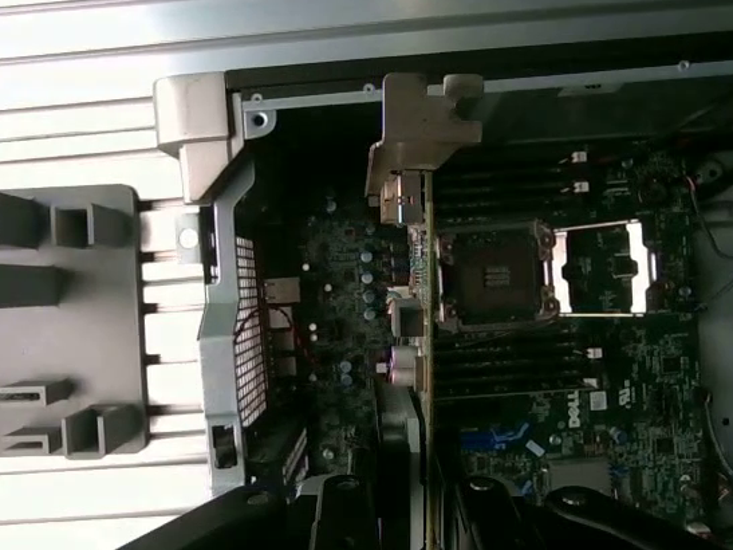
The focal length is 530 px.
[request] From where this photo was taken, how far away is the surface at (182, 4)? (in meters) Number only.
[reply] 0.41
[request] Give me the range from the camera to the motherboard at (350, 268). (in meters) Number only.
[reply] 0.38
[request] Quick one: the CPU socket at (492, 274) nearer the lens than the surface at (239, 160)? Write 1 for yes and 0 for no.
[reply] 0
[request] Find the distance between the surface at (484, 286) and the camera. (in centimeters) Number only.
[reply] 38
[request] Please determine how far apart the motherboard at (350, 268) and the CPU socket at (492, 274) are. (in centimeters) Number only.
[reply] 10
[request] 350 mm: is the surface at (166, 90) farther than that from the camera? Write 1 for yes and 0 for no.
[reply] 0
